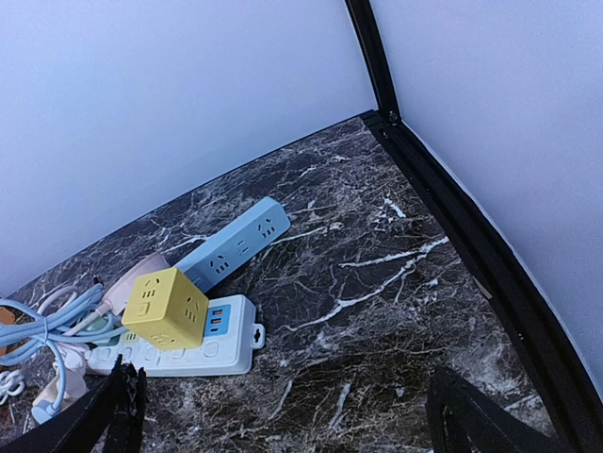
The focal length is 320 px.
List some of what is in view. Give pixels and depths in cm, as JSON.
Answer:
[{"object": "white power strip socket", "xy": [223, 352], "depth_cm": 28.2}, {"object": "yellow cube plug", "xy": [162, 308], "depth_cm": 26.6}, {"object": "light blue strip", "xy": [236, 243], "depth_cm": 37.0}]

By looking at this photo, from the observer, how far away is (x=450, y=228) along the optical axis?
31.3 cm

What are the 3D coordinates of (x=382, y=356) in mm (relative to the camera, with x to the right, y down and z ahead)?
(78, 110, 256)

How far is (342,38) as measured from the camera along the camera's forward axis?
45.4cm

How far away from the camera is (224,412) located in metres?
0.27

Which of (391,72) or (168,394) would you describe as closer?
(168,394)

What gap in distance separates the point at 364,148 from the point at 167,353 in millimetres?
371

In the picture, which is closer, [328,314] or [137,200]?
[328,314]

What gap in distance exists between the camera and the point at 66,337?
28.7 cm

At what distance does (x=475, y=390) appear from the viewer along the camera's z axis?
0.07m

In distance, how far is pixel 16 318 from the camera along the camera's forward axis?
0.56 metres

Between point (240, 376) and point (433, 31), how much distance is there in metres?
0.41

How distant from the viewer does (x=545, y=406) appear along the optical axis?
0.552 ft

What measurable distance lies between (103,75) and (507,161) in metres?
0.57

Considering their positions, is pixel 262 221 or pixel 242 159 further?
pixel 242 159

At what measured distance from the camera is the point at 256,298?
1.149ft

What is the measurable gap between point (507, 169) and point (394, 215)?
136mm

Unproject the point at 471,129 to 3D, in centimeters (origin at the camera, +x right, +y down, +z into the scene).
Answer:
(19.6, -10.7, 30.7)
